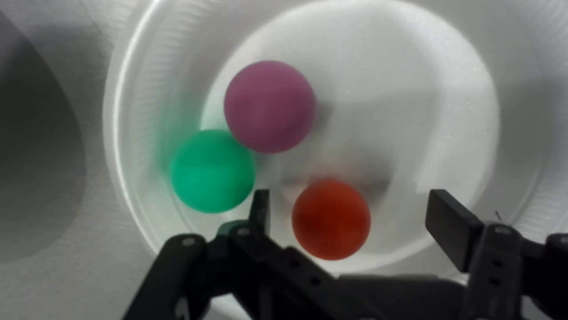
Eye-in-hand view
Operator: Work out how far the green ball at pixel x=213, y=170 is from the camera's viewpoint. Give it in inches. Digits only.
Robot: 5.8
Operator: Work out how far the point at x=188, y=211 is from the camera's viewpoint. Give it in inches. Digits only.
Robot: 7.3
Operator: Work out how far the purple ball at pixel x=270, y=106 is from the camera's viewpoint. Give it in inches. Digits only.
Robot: 5.4
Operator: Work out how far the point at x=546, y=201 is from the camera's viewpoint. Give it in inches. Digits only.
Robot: 6.7
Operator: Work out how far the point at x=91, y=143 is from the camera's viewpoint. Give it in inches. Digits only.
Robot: 7.0
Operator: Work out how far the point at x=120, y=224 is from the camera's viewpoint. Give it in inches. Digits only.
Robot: 7.9
